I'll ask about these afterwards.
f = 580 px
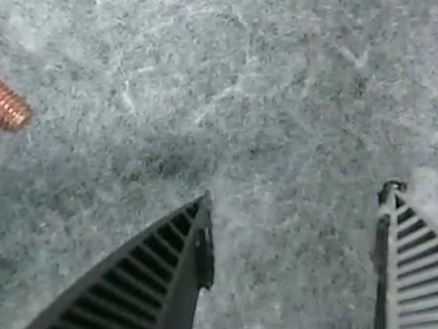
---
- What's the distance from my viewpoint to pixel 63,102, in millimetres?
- 169 millimetres
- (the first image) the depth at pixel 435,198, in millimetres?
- 184 millimetres
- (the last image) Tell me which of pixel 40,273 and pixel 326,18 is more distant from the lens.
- pixel 326,18
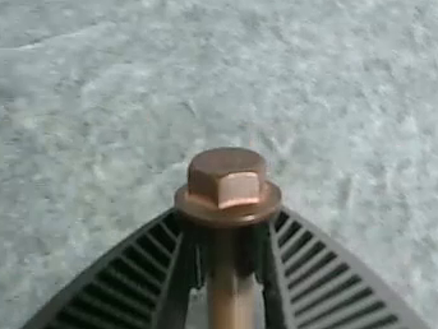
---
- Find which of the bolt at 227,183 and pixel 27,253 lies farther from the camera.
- pixel 27,253
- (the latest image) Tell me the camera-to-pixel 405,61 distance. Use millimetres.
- 265 millimetres
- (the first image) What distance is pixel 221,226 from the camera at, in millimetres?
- 170 millimetres
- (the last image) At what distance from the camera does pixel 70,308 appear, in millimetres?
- 99 millimetres
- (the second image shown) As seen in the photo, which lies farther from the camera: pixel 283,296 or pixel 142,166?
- pixel 142,166
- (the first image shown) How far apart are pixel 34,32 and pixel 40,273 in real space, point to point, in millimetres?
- 70 millimetres
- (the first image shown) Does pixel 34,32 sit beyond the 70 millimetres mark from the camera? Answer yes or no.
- yes
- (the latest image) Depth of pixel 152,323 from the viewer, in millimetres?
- 97 millimetres
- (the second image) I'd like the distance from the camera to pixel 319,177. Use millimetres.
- 251 millimetres
